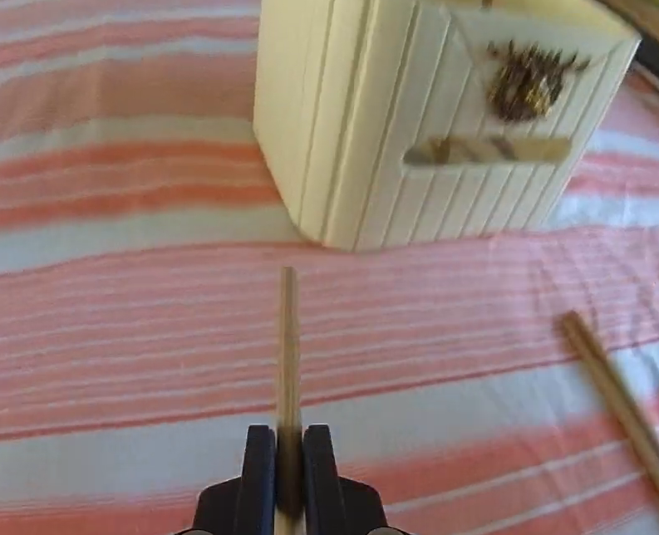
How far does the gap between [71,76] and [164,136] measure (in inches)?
4.33

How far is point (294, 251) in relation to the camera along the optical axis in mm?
236

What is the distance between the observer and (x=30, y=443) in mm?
155

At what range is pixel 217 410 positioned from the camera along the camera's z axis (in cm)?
17.9

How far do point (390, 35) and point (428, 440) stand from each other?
147mm

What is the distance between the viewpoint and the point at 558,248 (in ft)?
0.892

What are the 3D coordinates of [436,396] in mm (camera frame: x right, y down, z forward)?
(44, 51, 199)

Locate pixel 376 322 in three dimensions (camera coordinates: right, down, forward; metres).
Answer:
(0.020, 0.023, 0.217)

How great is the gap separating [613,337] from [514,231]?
3.15 inches

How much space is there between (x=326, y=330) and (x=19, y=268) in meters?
0.141

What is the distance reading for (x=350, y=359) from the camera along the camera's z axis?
0.667ft

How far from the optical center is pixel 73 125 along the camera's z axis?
0.272 metres

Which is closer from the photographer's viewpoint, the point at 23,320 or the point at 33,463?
the point at 33,463

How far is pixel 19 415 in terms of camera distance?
160 mm

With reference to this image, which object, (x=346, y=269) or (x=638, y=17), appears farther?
(x=638, y=17)

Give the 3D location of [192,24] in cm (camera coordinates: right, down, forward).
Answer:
(-10.9, -20.4, 38.2)

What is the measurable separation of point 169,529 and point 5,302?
12.2 centimetres

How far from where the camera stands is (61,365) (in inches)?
6.98

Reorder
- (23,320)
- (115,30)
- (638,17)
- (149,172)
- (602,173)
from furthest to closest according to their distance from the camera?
(638,17)
(115,30)
(602,173)
(149,172)
(23,320)

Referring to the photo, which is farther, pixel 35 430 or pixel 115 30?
pixel 115 30

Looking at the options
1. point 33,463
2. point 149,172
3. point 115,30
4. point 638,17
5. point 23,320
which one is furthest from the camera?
point 638,17

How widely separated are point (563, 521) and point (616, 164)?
0.287 meters

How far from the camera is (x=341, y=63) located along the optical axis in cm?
17.6
